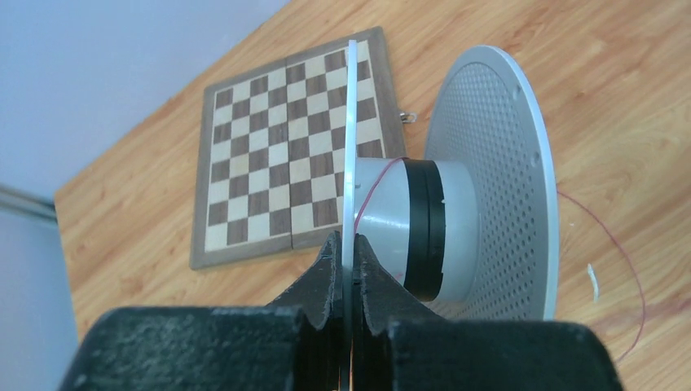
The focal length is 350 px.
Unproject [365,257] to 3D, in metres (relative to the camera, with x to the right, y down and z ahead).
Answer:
(0.004, 0.019, 0.113)

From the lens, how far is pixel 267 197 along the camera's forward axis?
1.420ft

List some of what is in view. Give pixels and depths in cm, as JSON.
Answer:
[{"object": "hub", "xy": [399, 224], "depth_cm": 16.3}, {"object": "table", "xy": [626, 274], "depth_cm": 31.0}]

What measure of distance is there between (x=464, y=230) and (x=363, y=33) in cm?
39.8

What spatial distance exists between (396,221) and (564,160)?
28.5 centimetres

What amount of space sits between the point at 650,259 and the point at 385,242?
29.0 centimetres

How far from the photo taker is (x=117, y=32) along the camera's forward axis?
1.625 feet

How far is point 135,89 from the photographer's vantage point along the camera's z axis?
0.56m

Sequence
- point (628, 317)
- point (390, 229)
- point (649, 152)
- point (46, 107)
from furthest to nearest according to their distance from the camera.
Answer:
point (46, 107) > point (649, 152) > point (628, 317) > point (390, 229)

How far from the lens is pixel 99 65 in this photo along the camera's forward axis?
51.3cm

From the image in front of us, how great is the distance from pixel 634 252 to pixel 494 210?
262 mm

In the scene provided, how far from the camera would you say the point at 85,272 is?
523 mm

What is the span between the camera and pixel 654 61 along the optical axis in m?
0.37

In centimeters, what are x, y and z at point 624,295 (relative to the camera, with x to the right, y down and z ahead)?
(23.9, 8.4, 30.5)

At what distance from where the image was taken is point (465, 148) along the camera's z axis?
0.18 meters

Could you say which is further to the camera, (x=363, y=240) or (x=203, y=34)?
(x=203, y=34)

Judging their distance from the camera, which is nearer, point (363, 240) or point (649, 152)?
point (363, 240)

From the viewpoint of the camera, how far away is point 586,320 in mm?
308
